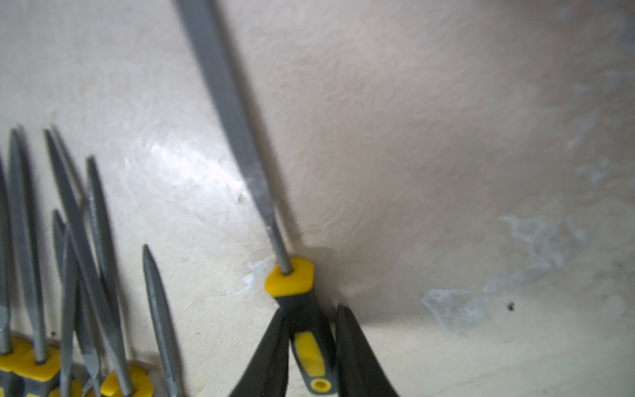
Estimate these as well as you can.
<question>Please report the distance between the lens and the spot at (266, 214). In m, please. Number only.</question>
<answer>0.075</answer>
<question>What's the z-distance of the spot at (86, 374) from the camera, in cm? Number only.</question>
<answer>12.6</answer>
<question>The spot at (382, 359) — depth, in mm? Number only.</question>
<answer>109</answer>
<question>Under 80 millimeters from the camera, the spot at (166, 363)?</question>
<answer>No.</answer>
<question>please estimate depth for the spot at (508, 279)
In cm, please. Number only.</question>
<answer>8.3</answer>
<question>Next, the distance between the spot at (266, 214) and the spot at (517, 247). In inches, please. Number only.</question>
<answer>3.4</answer>
